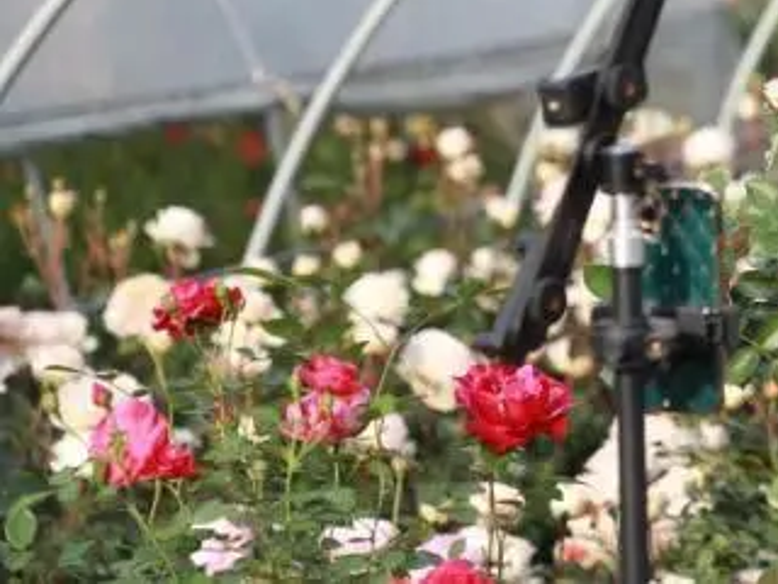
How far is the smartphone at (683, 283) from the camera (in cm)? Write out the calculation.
Opposite edges: (680, 183), (686, 413)
Actual span across the view ≈ 12.5 cm
Apparent span = √((686 - 680)² + (413 - 183)²) = 230 px
Focal length ≈ 6210 px
Distance = focal length · actual span / apparent span = 6210 · 12.5 / 230 = 337.5 cm
